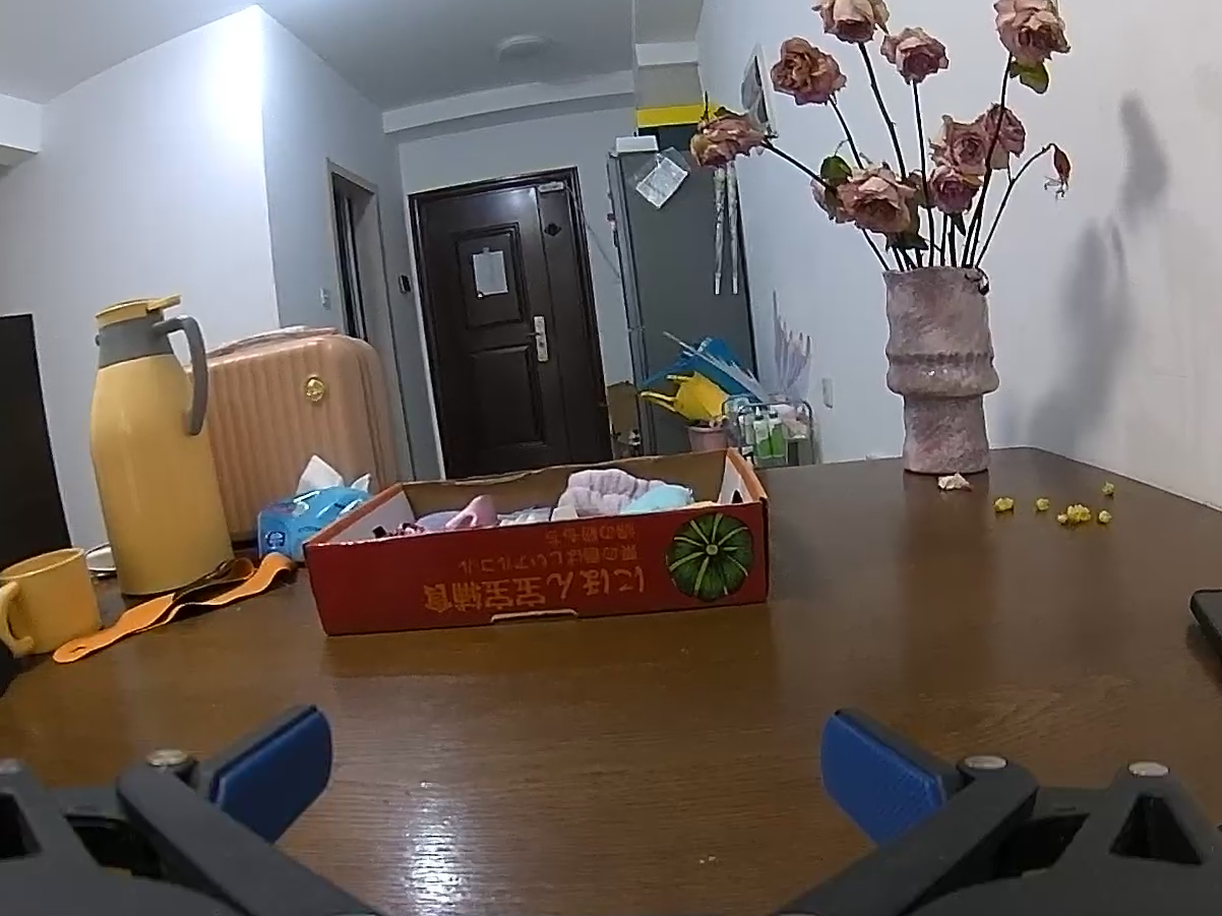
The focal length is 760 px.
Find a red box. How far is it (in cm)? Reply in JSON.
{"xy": [705, 556], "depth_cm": 49.6}
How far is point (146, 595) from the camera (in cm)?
71.0
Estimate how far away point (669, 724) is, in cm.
36.3
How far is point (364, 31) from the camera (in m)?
3.108
